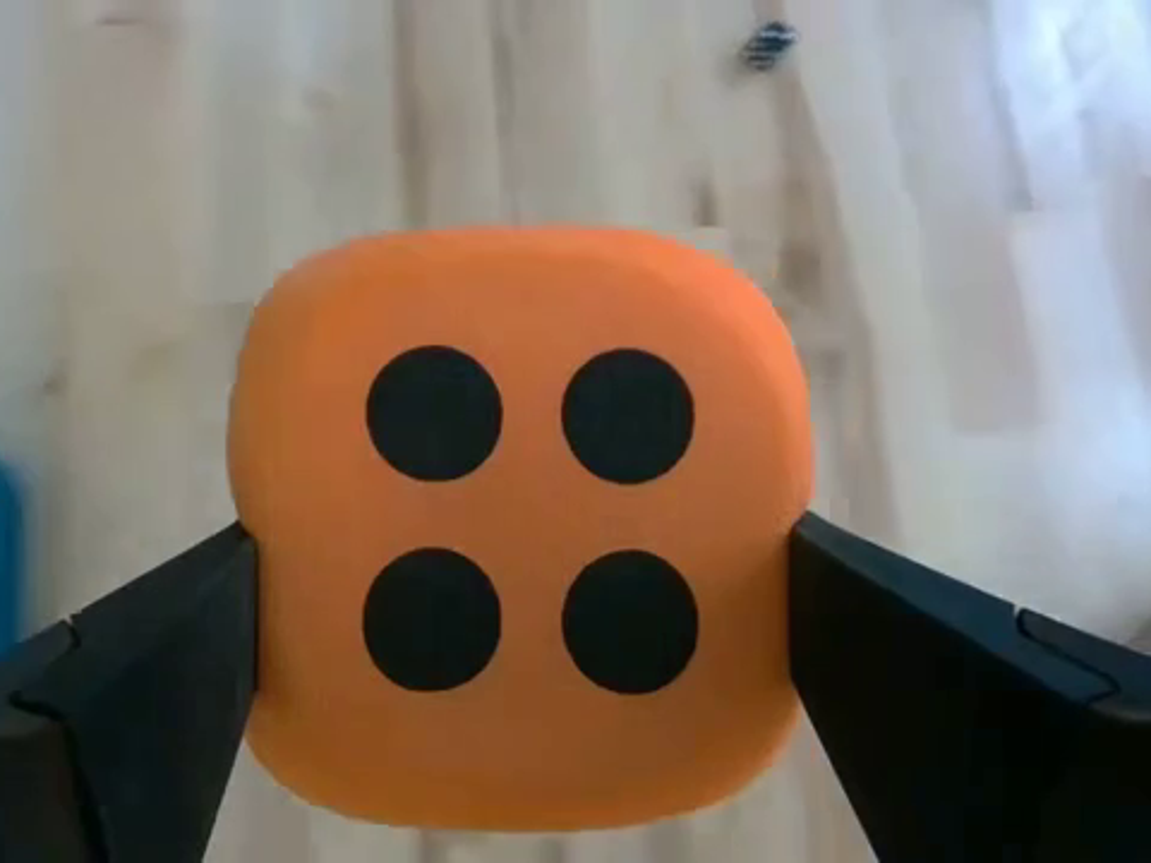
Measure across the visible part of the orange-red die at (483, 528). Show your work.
True size ≈ 6.7 cm
Edges: (248, 528), (790, 528)
Size in pixels = 790 - 248 = 542 px
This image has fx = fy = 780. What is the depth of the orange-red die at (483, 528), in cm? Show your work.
Distance from the camera = focal length * true size / size in pixels = 780 * 6.7 / 542 = 9.6 cm
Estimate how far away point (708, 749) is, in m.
0.10
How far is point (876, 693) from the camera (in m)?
0.08
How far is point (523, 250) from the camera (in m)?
0.10
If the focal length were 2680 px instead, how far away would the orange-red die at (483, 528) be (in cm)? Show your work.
Distance from the camera = focal length * true size / size in pixels = 2680 * 6.7 / 542 = 33.1 cm
